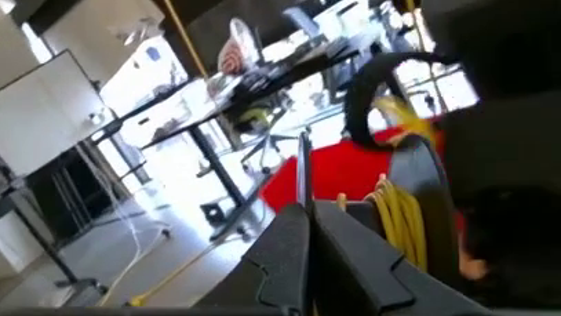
what depth is point <150, 48> at
Tell me briefly.
Judging by eye, point <150, 48> is 3.91 meters from the camera.
what depth is point <121, 65> at
Tell me briefly.
Judging by eye, point <121, 65> is 4.11 meters from the camera.
what depth is point <80, 173> at
Tell me briefly.
Judging by eye, point <80, 173> is 4.64 meters from the camera.
